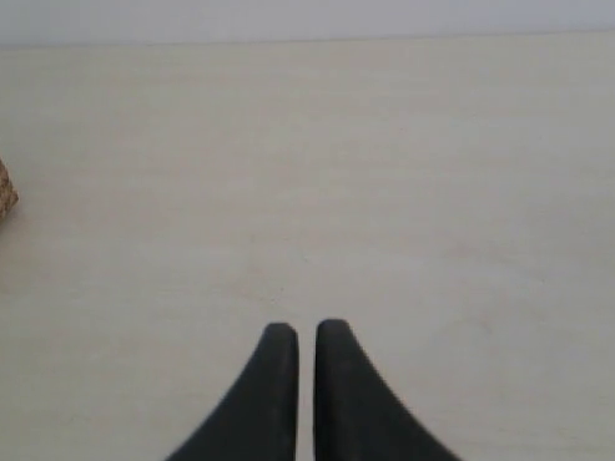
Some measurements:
the spot at pixel (383, 298) camera distance (cm): 36.6
the spot at pixel (233, 122)–the spot at pixel (311, 253) distance (cm): 19.8
the spot at pixel (222, 221) compared to the spot at pixel (401, 319), nearer: spot at pixel (401, 319)
the spot at pixel (222, 221) ↔ the spot at pixel (383, 298) distance (cm): 13.9
farther object (the spot at pixel (539, 414) | the spot at pixel (311, 253)): spot at pixel (311, 253)
the spot at pixel (176, 166) camera range (cm): 50.5
estimated depth of the spot at pixel (233, 122) (cm): 55.1
3D dist the spot at pixel (176, 166) to the spot at pixel (539, 414) (cm): 33.2
